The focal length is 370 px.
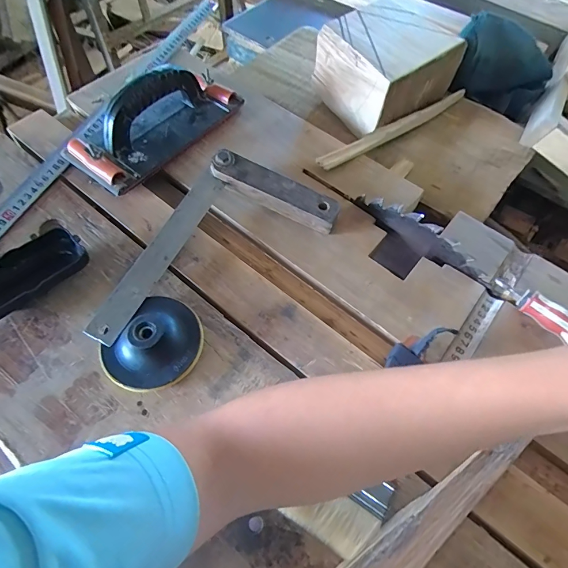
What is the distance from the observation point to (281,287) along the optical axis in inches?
16.10

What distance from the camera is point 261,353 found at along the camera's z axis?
0.353 m

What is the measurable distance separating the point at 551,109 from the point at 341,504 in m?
0.572

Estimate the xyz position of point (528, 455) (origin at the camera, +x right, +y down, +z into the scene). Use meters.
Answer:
(0.220, 0.155, 0.336)

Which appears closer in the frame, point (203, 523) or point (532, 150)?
point (203, 523)

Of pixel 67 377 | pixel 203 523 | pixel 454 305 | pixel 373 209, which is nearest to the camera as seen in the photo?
pixel 203 523

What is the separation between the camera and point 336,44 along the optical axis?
0.493 meters

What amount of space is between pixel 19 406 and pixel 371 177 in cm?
44.0

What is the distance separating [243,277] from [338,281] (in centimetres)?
10.0

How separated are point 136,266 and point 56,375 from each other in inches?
4.77

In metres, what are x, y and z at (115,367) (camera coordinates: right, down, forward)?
(-0.150, 0.075, 0.333)

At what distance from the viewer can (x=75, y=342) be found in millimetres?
354

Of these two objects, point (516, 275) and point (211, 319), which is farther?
point (516, 275)

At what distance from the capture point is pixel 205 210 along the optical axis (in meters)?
0.405

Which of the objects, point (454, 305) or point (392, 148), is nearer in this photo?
point (454, 305)

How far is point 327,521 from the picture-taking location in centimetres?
27.8

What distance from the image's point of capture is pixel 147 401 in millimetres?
327

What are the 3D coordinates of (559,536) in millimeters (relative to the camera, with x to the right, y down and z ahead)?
(213, 195, 288)

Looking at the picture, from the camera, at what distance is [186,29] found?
61.6 centimetres

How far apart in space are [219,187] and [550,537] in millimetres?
432

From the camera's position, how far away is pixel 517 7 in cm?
85.1

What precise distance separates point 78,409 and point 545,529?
0.391 m

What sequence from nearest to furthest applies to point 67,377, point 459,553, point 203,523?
point 203,523, point 459,553, point 67,377
